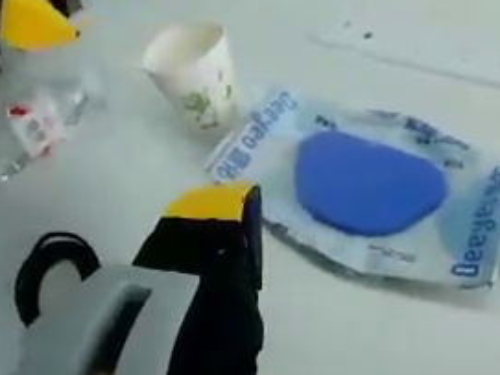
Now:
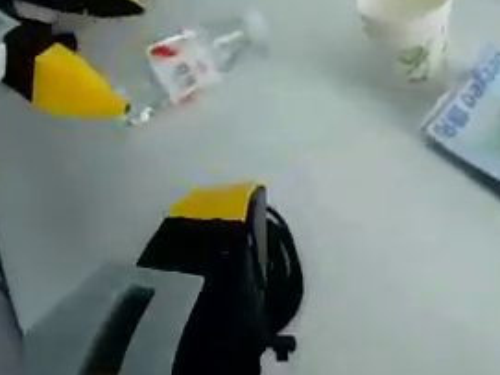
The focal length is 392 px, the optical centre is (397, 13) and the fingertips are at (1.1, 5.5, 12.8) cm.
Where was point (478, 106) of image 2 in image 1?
[260, 147]
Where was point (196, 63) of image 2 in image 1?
[44, 120]
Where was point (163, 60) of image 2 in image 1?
[18, 118]
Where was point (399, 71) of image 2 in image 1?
[189, 117]
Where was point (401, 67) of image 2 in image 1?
[190, 114]
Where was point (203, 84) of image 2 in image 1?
[53, 137]
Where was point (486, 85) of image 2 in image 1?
[267, 127]
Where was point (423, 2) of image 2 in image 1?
[195, 51]
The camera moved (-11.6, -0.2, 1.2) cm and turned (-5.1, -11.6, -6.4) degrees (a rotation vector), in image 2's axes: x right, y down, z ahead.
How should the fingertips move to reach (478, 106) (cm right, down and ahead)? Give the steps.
In image 1: (260, 147)
Lens distortion: too large to triangulate
Depth by eye ≈ 28.2 cm
Right of the camera ≈ 6.1 cm
Down from the camera ≈ 6.9 cm
Offset = (right, down, depth) - fingertips = (6.1, 6.9, 28.2) - (1.1, 5.5, 12.8) = (5.0, 1.4, 15.4) cm
Is that point where the fingertips would close? no
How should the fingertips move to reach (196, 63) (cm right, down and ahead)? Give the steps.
In image 1: (44, 120)
Lens distortion: too large to triangulate
Depth by eye ≈ 30.6 cm
Right of the camera ≈ -17.4 cm
Down from the camera ≈ 4.4 cm
Offset = (right, down, depth) - fingertips = (-17.4, 4.4, 30.6) - (1.1, 5.5, 12.8) = (-18.5, -1.1, 17.8) cm
Is that point where the fingertips would close? no
